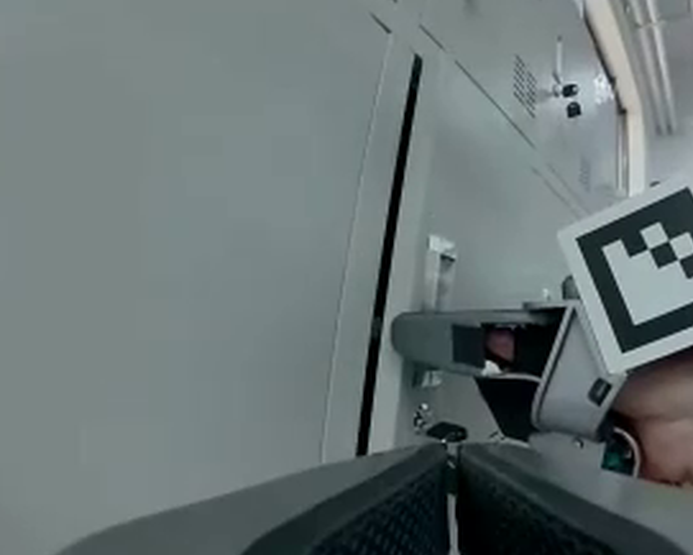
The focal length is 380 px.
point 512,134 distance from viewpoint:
39.0cm.
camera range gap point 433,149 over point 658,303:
17.9cm.
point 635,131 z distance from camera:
474.7cm.
